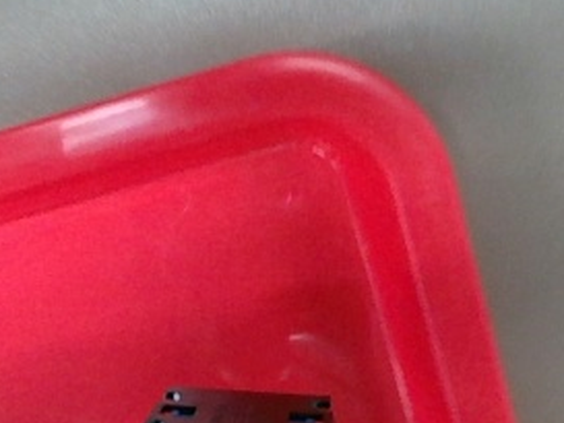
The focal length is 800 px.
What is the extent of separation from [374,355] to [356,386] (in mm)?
10

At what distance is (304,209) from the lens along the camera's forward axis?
0.21 m

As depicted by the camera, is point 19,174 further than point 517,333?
No

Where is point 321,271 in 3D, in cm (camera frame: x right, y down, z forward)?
(1.1, 1.6, 21.6)

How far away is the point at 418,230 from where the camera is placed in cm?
18.3

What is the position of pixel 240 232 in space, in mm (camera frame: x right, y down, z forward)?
(-11, 5, 214)

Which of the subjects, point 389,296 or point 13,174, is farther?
point 389,296

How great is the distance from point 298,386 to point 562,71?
0.11m

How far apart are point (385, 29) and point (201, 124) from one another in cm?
5.6

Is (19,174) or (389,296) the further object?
(389,296)

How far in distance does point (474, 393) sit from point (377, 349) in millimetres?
35

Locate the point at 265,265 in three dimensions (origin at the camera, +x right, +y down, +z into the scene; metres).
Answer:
(-0.004, 0.014, 0.216)

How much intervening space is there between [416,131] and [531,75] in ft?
0.15

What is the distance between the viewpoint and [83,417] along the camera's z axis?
0.23 meters

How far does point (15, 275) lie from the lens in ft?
0.71

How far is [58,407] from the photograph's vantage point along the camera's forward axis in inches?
8.85

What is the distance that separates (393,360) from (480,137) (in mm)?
65

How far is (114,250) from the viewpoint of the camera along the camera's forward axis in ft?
0.70

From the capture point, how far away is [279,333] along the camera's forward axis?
0.722 ft

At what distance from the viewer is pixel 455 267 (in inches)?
7.30

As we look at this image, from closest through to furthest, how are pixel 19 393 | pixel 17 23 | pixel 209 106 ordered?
pixel 209 106, pixel 17 23, pixel 19 393

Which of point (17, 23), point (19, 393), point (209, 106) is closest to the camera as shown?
point (209, 106)

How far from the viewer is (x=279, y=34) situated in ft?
0.67
